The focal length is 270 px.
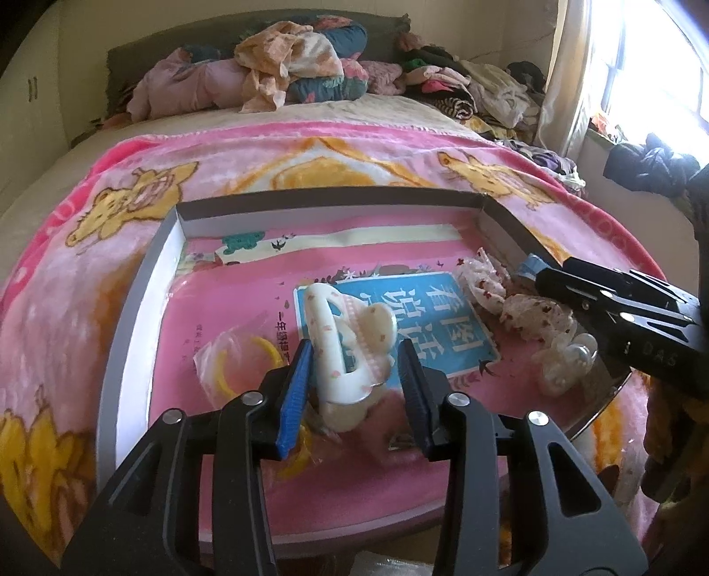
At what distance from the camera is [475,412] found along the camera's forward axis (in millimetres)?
69

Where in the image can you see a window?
(665, 66)

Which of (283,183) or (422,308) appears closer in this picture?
(422,308)

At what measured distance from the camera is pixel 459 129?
737 millimetres

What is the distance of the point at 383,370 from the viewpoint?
114 mm

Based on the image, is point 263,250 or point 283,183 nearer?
point 263,250

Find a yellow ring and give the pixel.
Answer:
[239,359]

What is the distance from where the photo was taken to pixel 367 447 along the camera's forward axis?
0.374 ft

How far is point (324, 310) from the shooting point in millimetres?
129

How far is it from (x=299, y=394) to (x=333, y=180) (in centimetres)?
27.6

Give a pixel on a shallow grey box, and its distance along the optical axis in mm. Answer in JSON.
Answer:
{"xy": [133, 301], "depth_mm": 120}

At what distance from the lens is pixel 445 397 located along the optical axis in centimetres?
7.7

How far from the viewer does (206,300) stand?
0.168 metres

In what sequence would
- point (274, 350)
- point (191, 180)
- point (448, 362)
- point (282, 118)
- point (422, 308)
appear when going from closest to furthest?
point (274, 350) < point (448, 362) < point (422, 308) < point (191, 180) < point (282, 118)

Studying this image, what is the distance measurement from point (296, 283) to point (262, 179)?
0.187 meters

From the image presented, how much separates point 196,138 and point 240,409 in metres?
0.557

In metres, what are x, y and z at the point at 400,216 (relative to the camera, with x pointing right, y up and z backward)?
(0.044, 0.061, -0.249)

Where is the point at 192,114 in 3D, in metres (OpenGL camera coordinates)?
(-0.643, 0.667, -0.791)

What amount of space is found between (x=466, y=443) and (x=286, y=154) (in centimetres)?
40.6

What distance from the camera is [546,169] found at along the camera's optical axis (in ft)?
3.224
